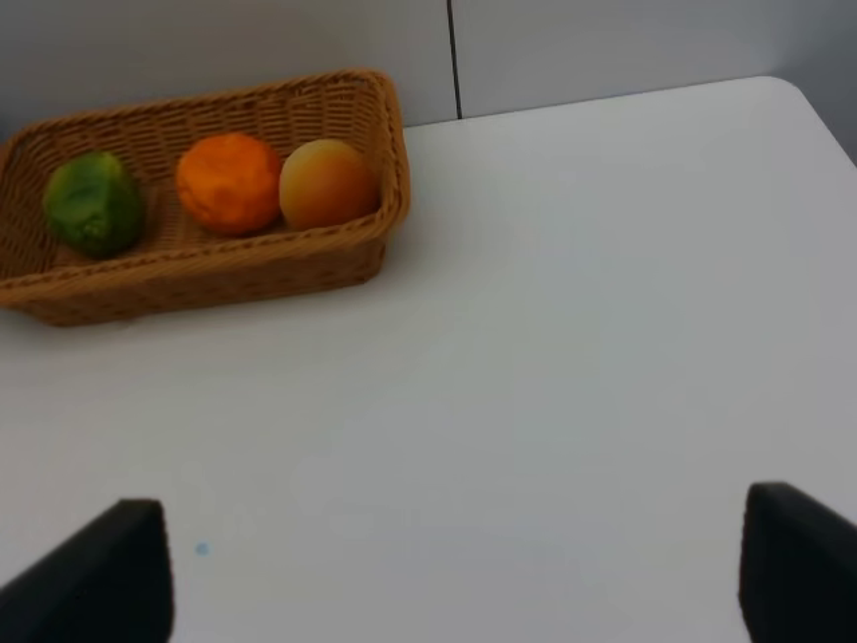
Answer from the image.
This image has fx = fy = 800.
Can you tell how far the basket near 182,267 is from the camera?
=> 489mm.
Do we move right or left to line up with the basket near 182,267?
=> Left.
